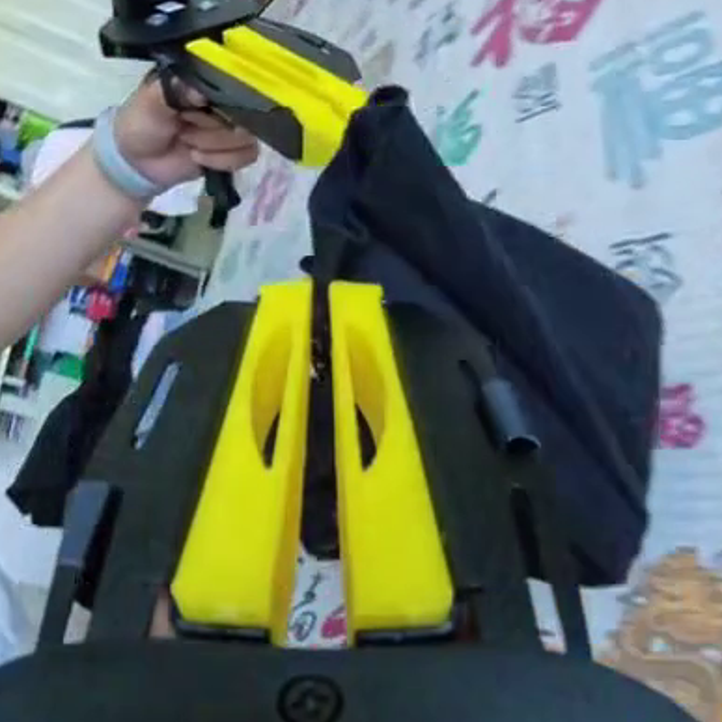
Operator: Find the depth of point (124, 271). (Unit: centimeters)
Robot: 248.0 cm
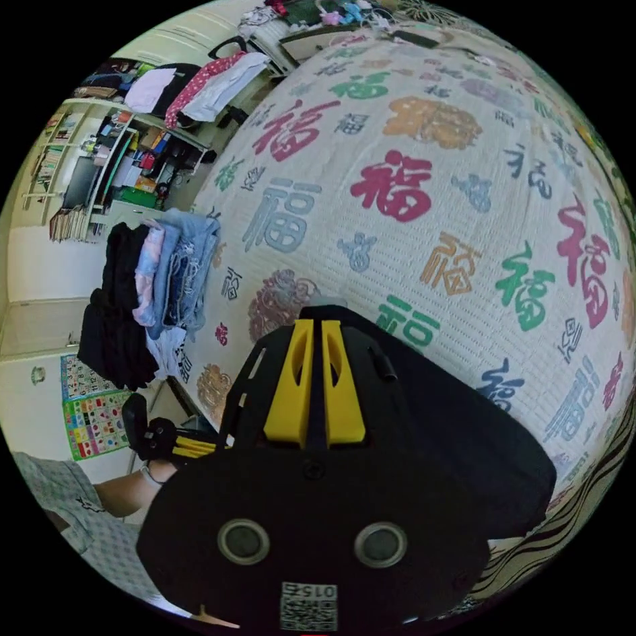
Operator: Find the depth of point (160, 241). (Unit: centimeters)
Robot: 26.7 cm
